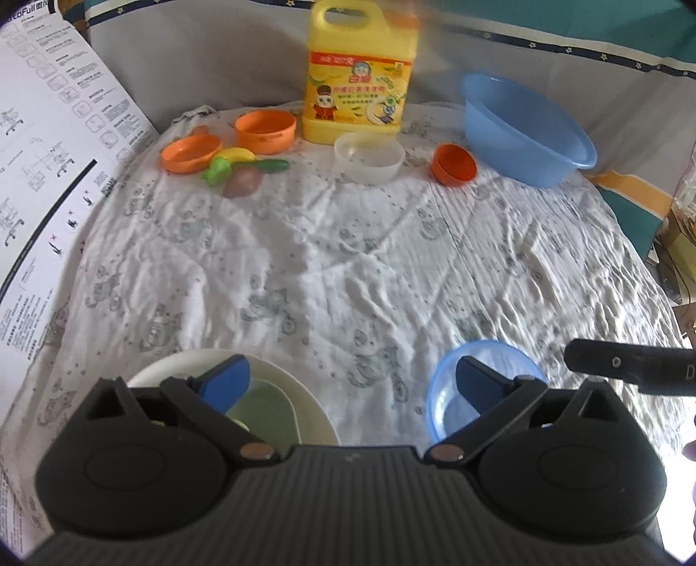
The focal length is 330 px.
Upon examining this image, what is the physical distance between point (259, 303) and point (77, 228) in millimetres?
309

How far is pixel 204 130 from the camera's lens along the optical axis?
18.12 inches

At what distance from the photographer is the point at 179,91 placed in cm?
49.9

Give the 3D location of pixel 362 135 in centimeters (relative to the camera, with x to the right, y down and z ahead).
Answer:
(1.6, -20.5, 42.7)

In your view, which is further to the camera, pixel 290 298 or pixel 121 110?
pixel 121 110

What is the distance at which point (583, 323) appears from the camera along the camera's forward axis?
303 mm

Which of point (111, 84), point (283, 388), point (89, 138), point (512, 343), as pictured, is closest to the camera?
point (283, 388)

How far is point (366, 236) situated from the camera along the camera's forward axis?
353mm

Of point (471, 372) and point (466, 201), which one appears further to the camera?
point (466, 201)

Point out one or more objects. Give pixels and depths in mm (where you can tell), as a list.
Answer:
- white plate (305, 392): 219 mm
- clear blue bowl (452, 409)
- green dish (261, 414): 211 mm

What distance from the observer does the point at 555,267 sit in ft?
1.175

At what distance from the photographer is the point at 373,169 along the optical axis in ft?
1.238

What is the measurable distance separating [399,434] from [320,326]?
11.2 cm

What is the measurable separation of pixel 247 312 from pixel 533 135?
0.642 m

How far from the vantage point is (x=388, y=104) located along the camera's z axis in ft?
1.376

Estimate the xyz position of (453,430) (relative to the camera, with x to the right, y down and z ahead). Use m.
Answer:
(0.081, 0.120, 0.228)

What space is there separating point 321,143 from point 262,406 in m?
0.395

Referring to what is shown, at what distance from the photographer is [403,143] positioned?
483mm
